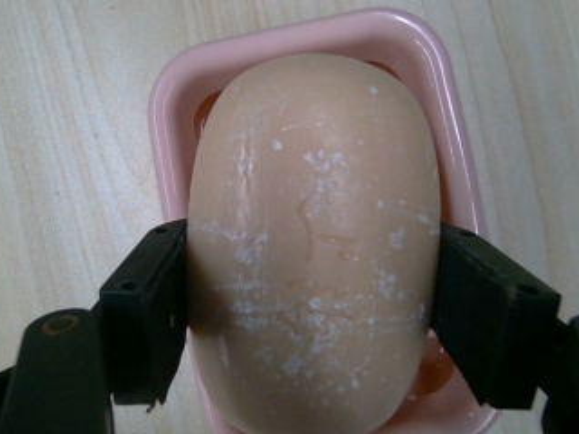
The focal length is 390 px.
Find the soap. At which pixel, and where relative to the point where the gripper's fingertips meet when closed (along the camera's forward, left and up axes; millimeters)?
(312, 235), offset (-40, -1, 5)

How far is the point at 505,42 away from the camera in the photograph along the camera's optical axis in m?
0.136

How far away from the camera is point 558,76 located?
136mm

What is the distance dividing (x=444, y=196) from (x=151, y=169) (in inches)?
3.81

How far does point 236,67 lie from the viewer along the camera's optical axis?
10.5 cm

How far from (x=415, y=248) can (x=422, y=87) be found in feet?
0.153

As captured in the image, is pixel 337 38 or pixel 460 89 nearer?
pixel 337 38

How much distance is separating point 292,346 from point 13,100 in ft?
0.456

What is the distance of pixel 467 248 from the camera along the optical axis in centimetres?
8.2

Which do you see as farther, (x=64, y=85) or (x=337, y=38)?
(x=64, y=85)

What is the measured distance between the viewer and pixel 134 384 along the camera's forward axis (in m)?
0.067

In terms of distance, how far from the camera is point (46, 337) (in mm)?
60

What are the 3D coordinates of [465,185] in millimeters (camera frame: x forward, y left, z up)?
(101, -44, 8)

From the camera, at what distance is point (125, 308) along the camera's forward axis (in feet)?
0.209

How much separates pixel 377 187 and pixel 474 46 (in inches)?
3.69

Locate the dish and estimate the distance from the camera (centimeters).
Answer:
[165,116], 10.4 centimeters

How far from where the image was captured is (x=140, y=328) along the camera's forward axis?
64 millimetres

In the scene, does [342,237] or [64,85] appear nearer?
[342,237]

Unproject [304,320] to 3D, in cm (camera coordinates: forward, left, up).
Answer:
(7.4, -0.3, -2.0)
